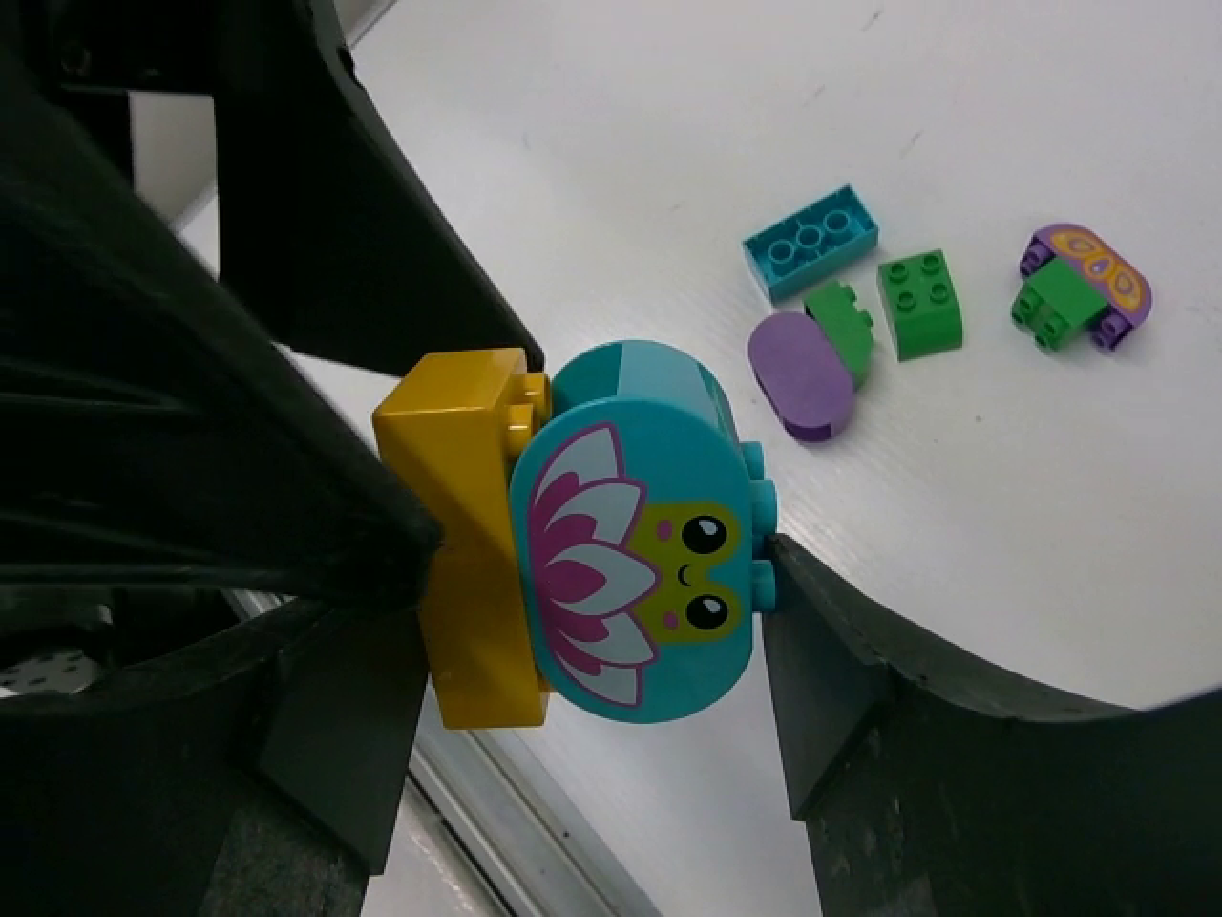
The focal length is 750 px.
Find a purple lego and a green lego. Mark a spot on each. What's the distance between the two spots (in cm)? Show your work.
Purple lego: pixel (804, 377), depth ≈ 36.4 cm
Green lego: pixel (913, 285), depth ≈ 37.3 cm
Difference in the image plane ≈ 7.4 cm
Depth difference = 37.3 − 36.4 = 0.9 cm
Total distance = √(difference in the image plane² + depth difference²) = √(7.4² + 0.9²) = 7.5 cm
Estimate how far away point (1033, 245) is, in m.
0.356
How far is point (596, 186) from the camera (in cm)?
45.7
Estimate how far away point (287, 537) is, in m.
0.095
